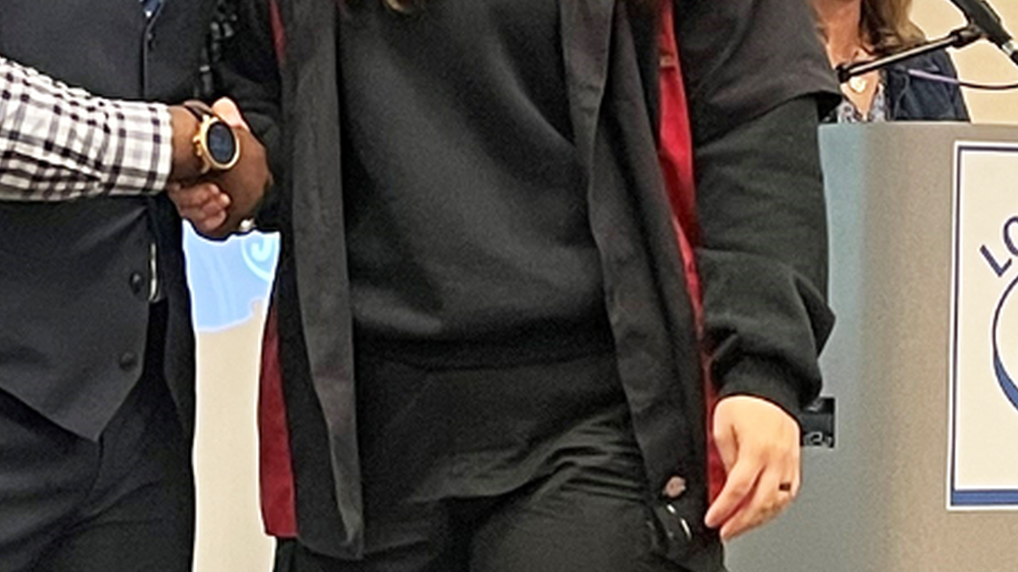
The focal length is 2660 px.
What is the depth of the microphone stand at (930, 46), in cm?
307.3
